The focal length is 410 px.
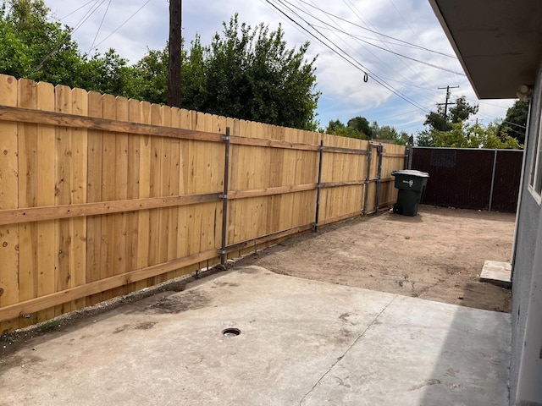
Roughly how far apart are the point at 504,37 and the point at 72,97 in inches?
150

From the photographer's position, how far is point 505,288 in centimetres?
536

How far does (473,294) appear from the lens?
198 inches

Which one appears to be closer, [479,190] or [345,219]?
[345,219]

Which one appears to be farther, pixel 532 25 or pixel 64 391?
pixel 532 25

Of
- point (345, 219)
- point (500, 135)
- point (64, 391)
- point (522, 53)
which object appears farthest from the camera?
point (500, 135)

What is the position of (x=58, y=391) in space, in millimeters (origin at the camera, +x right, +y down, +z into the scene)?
(-1303, 1153, 2504)

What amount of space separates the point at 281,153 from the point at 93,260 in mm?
3806

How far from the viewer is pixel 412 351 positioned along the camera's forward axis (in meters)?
3.31

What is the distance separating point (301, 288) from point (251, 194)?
1.85 metres

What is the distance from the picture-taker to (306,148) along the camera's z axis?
766cm

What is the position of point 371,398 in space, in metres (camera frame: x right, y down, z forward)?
(0.64, 1.25, 2.62)

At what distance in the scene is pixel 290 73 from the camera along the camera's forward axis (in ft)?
51.4

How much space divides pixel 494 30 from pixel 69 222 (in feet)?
13.1

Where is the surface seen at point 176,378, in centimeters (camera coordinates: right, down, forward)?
(-63, 117, 272)

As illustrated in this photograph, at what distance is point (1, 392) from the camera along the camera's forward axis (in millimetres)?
2473

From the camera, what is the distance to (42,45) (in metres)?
13.9

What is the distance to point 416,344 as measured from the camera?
11.3 ft

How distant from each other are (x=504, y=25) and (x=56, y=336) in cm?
442

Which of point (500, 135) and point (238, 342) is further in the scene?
point (500, 135)

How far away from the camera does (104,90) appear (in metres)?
14.1

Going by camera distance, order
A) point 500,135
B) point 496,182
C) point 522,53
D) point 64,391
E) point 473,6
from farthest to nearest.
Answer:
point 500,135 → point 496,182 → point 522,53 → point 473,6 → point 64,391

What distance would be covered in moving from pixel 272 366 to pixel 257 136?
12.8 feet
